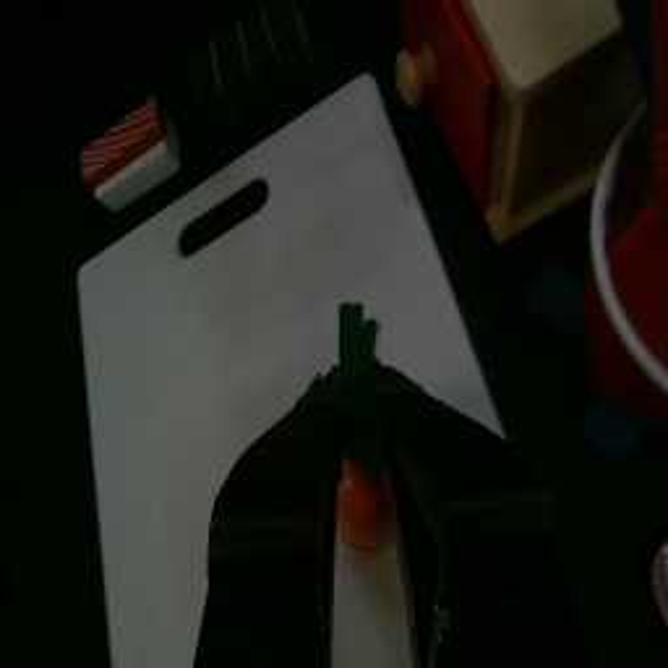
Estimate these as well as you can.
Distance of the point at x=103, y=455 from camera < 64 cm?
Yes.
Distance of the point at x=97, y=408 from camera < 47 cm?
Yes.
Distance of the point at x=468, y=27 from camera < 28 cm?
Yes.
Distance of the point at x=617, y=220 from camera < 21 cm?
Yes.
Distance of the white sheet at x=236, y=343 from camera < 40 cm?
Yes.
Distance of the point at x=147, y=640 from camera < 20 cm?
No.
